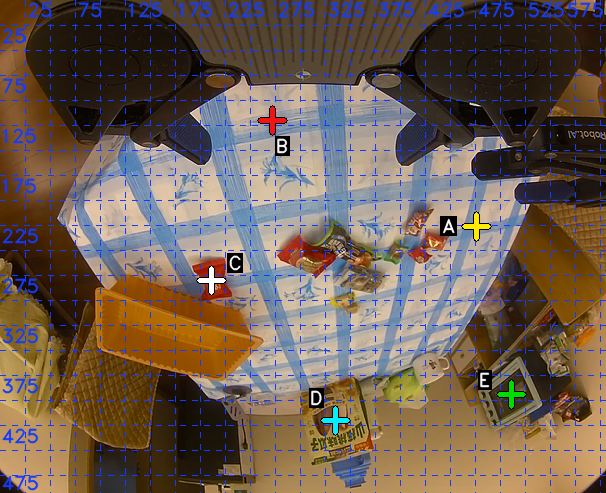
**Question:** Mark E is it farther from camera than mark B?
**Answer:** Yes.

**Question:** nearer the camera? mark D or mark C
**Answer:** Mark C, it seems.

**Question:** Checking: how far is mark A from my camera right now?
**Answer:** I'd say 0.431 m.

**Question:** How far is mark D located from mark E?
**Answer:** Around 1.030 m.

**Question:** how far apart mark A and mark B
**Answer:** It's about 0.382 m.

